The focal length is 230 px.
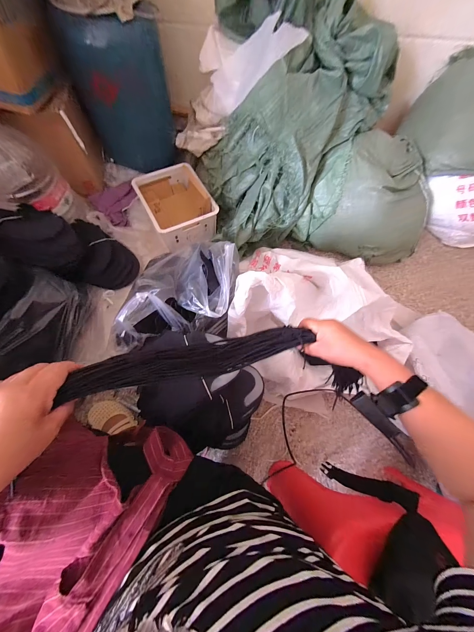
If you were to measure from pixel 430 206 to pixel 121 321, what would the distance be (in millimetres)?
1274

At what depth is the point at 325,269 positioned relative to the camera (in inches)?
27.93

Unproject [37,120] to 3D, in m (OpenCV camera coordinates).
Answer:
(-0.629, -0.616, 0.724)

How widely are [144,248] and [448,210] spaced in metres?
1.266

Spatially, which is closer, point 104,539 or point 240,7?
point 104,539

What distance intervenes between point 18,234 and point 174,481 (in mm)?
811

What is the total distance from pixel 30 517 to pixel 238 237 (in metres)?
0.801

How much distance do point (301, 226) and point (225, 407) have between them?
0.709 meters

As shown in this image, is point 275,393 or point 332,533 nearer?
point 332,533

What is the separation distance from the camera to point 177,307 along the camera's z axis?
0.607 metres

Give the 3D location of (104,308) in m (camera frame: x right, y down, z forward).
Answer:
(-0.481, -0.027, 0.836)

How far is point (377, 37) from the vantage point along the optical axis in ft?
2.155

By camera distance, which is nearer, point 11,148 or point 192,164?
point 11,148

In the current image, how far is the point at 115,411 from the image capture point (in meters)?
0.701

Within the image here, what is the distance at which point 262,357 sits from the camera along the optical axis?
40.3 cm

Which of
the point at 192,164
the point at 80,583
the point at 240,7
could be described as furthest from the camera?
the point at 192,164

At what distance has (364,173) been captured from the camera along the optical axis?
766 mm

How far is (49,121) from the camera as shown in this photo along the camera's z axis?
2.470ft

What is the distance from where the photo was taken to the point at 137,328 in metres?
0.567

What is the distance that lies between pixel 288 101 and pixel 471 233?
938 mm

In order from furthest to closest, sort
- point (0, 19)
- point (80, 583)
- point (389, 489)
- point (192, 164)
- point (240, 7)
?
1. point (192, 164)
2. point (240, 7)
3. point (0, 19)
4. point (389, 489)
5. point (80, 583)

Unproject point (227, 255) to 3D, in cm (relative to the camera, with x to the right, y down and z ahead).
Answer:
(-2.5, -16.3, 62.2)

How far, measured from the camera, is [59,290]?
676 mm
